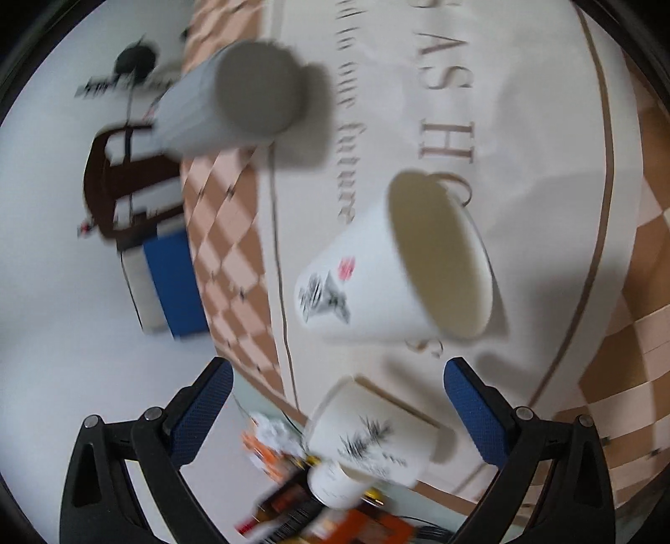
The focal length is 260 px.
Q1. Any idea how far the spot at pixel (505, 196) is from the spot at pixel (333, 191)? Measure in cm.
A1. 10.8 centimetres

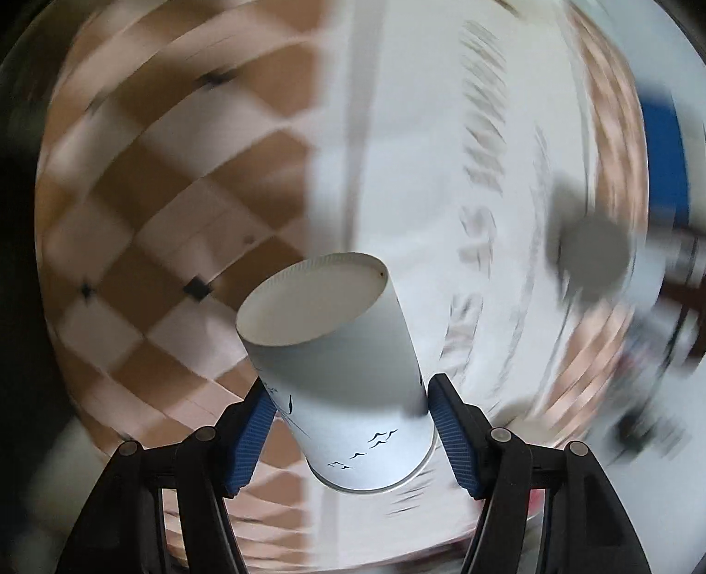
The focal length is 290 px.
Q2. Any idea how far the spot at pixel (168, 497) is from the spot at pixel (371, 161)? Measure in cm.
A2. 32.6 centimetres

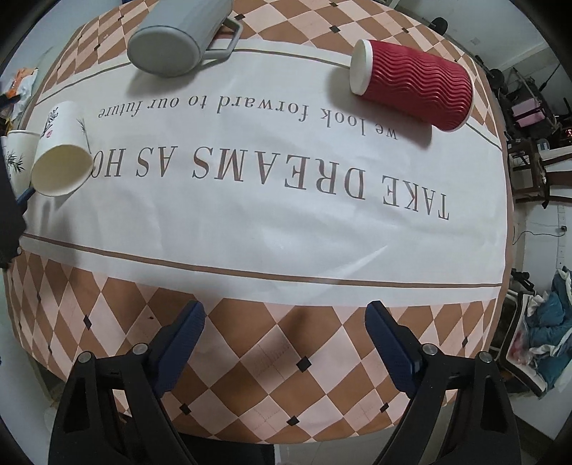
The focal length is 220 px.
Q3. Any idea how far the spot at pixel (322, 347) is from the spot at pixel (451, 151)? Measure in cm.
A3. 27.8 centimetres

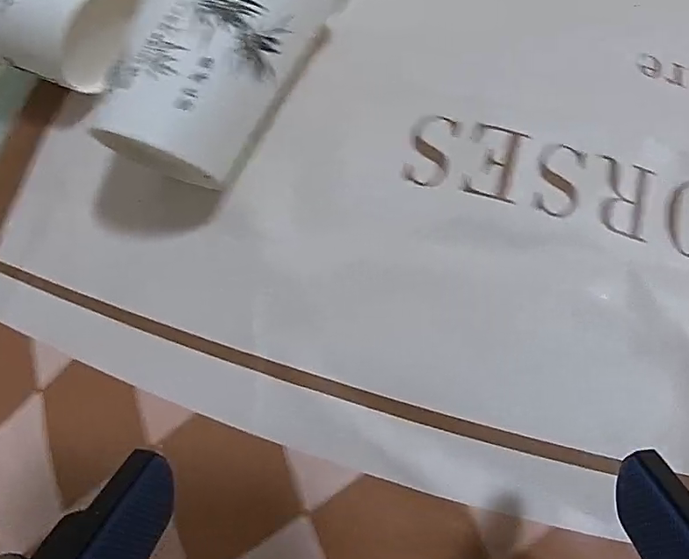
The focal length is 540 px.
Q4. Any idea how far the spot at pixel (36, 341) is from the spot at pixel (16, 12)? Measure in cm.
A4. 14.9 centimetres

